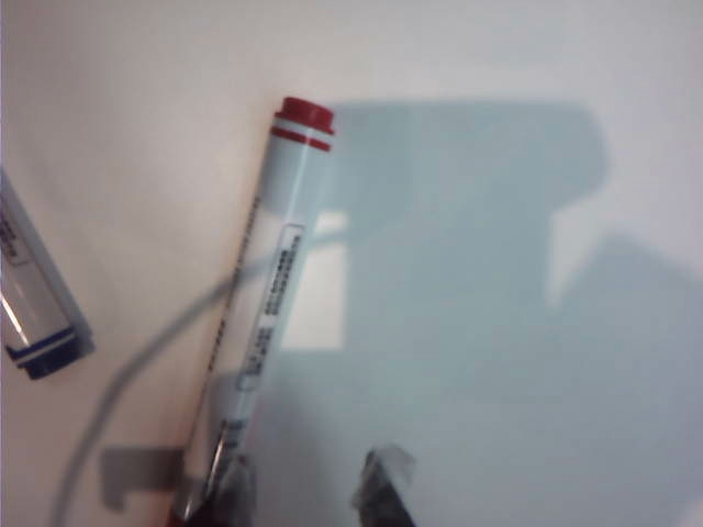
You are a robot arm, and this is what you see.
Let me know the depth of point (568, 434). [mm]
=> 143 mm.
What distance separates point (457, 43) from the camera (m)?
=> 0.126 m.
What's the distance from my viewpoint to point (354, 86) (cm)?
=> 12.9 cm.
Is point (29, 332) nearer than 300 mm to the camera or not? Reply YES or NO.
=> YES.
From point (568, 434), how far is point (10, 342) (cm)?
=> 15.1 cm.
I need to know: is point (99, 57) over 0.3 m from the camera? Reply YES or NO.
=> NO.
